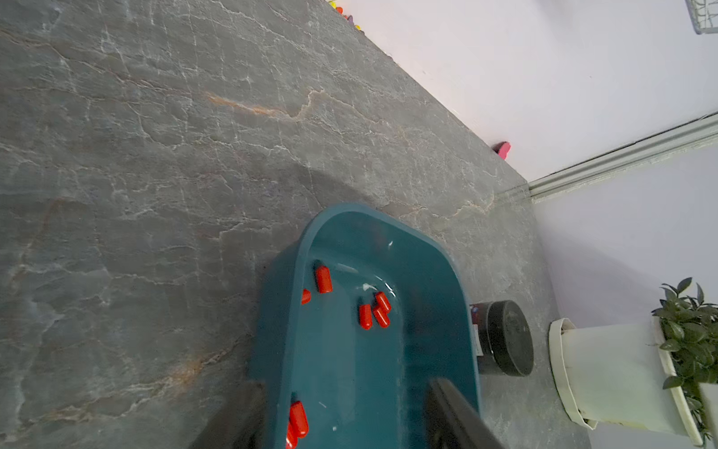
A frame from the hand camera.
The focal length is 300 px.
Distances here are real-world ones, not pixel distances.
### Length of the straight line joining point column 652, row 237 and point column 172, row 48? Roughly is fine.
0.85 meters

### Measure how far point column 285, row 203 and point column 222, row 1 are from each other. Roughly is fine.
0.17 meters

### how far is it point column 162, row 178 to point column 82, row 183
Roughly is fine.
0.04 meters

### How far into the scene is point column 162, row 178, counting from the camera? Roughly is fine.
0.17 meters

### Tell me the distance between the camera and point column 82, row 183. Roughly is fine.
0.15 meters

